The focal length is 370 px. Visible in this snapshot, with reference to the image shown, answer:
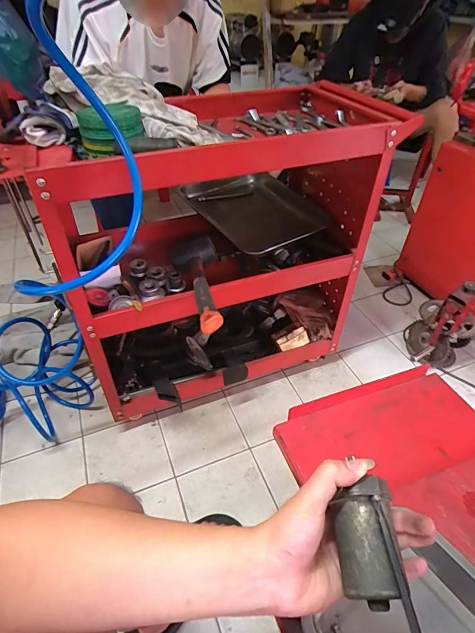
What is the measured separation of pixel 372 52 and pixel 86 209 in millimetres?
1541

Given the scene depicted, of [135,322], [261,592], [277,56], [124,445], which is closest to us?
[261,592]

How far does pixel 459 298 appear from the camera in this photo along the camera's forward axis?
98.8cm

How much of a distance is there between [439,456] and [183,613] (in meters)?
0.498

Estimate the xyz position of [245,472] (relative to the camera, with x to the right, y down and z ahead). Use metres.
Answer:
(0.019, 0.388, 0.924)

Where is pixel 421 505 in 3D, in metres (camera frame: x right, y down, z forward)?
(0.274, 0.281, 0.552)

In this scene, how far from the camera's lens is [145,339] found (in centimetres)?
107.3

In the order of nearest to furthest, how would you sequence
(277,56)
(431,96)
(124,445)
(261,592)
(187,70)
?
(261,592) → (124,445) → (187,70) → (431,96) → (277,56)

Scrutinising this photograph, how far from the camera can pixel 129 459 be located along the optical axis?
93.8cm

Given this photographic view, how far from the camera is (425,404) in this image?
68.7 centimetres

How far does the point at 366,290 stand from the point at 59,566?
4.377ft

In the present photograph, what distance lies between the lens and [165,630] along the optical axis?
66.9cm

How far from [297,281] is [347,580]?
2.145 feet

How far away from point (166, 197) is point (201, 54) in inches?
33.43

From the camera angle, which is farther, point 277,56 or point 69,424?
point 277,56

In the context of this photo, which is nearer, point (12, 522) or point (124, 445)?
point (12, 522)

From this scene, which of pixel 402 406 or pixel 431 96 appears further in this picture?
pixel 431 96

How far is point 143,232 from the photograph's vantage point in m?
1.032

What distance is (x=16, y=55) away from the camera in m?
1.389

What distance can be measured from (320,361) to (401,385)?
0.473m

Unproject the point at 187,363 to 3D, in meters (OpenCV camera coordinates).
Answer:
(-0.139, 0.131, 1.026)

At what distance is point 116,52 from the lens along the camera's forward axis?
113.5 centimetres

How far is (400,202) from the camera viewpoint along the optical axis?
6.151 feet
